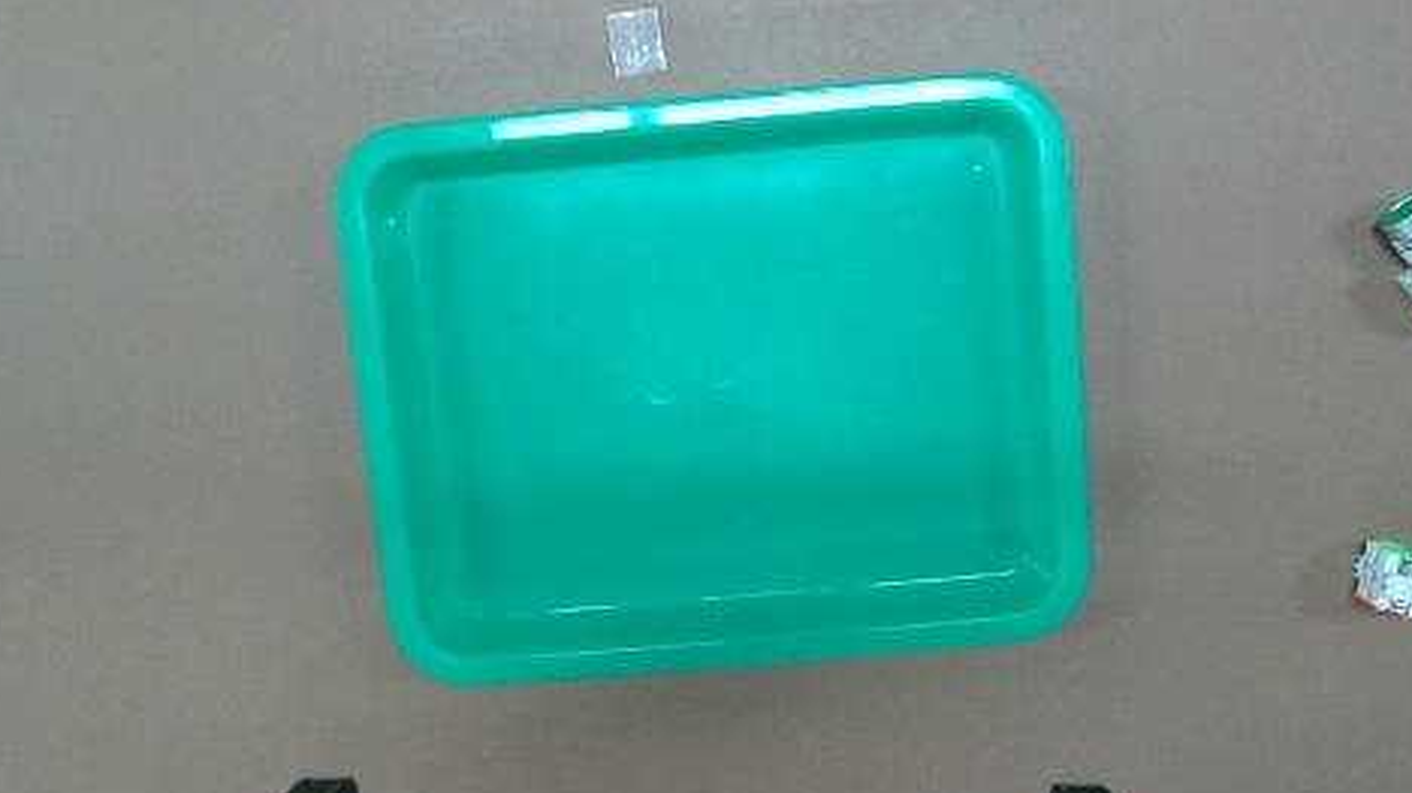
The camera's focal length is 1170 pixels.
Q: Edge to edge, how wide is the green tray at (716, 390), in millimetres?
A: About 332 mm
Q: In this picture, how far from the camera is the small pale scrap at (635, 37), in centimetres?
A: About 54.9 cm
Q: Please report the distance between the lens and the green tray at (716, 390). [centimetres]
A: About 57.2 cm
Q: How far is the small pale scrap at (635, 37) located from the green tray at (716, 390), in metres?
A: About 0.172 m
